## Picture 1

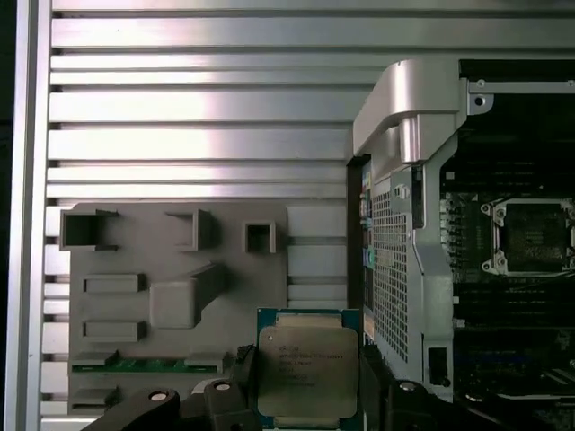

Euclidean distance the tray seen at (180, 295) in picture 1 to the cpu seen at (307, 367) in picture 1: 99 mm
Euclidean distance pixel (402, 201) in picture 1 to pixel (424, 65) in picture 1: 76 mm
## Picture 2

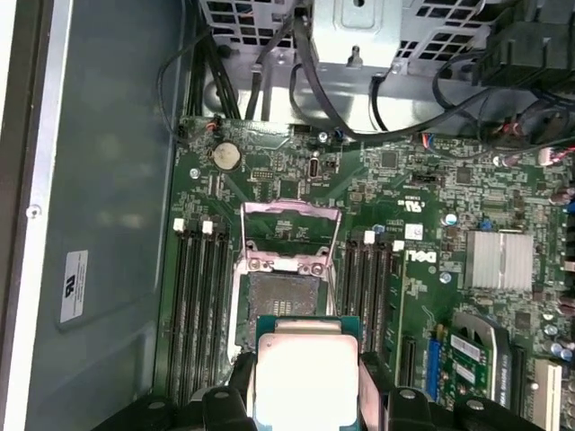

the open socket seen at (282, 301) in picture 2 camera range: 263 mm
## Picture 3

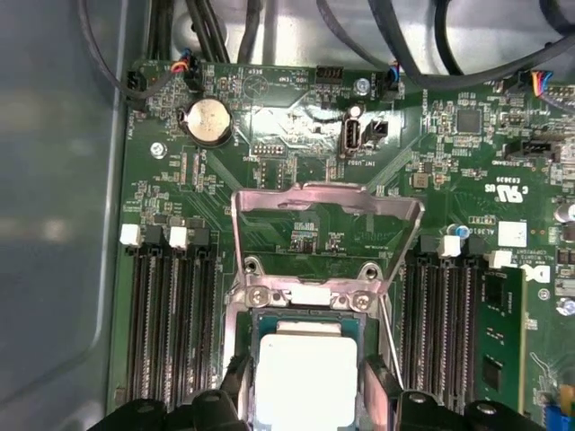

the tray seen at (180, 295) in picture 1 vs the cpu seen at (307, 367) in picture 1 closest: The cpu
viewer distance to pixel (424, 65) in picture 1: 194 mm
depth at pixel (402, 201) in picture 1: 208 mm
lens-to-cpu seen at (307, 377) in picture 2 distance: 147 mm
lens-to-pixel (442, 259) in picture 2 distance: 268 mm
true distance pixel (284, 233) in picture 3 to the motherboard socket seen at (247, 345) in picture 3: 53 mm
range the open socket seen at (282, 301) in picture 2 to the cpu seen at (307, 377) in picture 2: 116 mm
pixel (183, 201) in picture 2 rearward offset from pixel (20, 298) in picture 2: 153 mm
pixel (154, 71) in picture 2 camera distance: 224 mm
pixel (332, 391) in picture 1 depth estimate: 149 mm
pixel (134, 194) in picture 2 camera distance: 208 mm
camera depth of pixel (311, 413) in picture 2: 148 mm
